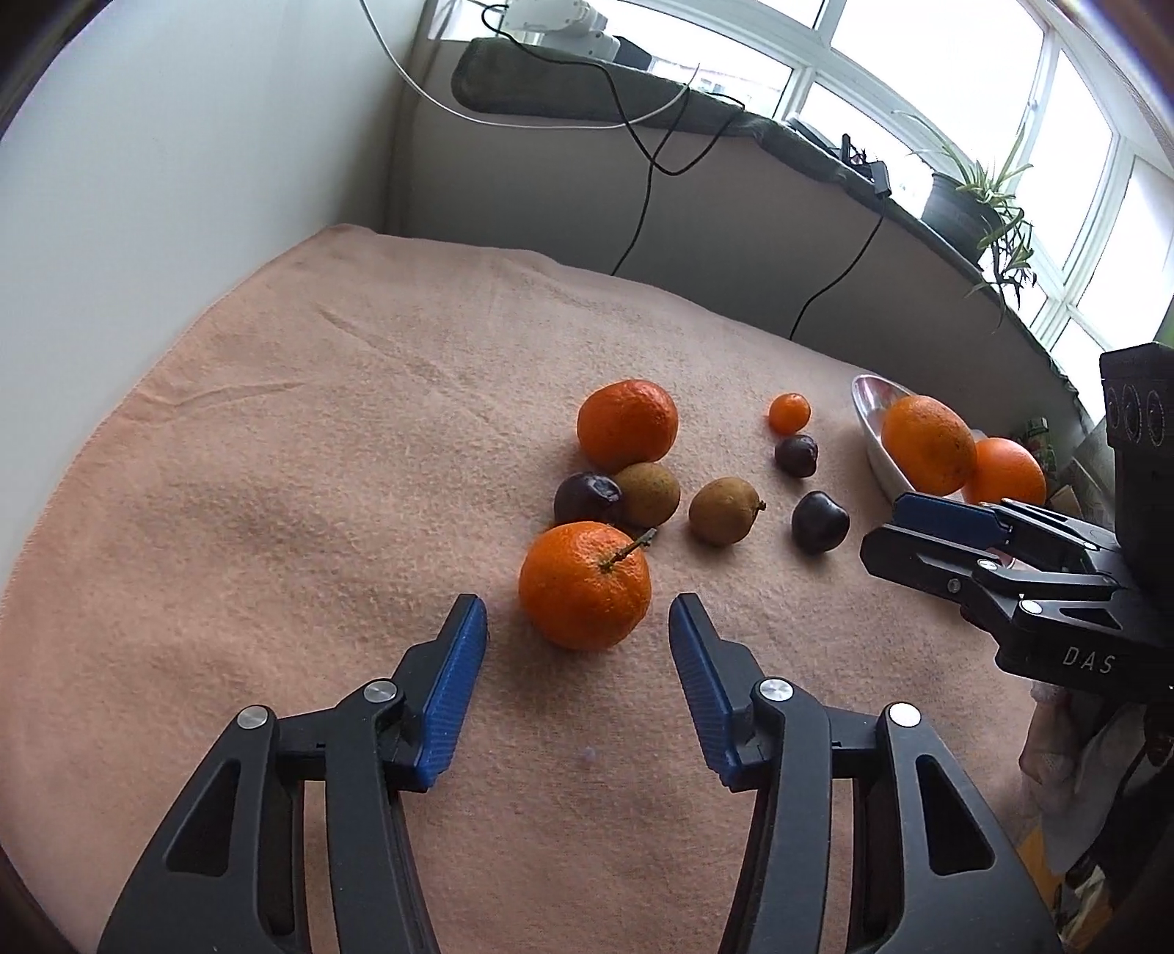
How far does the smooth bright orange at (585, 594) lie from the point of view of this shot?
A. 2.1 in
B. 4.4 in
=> B.
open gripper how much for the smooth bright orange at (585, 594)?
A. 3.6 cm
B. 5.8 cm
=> A.
